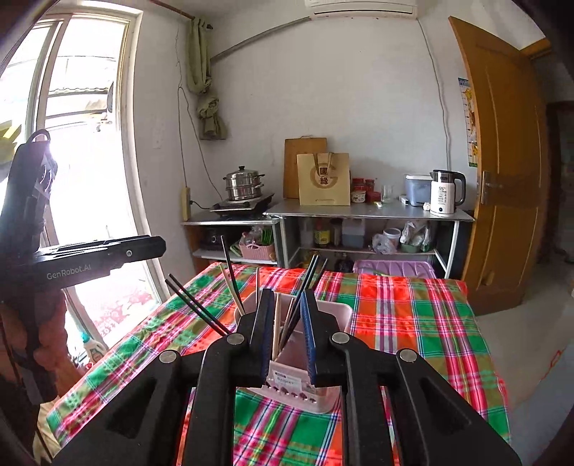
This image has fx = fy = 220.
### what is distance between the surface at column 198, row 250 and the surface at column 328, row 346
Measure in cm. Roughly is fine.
Roughly 166 centimetres in a straight line.

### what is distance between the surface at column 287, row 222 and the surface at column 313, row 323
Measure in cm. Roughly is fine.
Roughly 124 centimetres in a straight line.

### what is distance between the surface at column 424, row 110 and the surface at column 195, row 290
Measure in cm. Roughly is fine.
Roughly 167 centimetres in a straight line.

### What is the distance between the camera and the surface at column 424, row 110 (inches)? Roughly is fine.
Looks like 43 inches.

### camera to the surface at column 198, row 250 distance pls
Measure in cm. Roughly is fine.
159 centimetres from the camera.

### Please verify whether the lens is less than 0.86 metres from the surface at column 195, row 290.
Yes

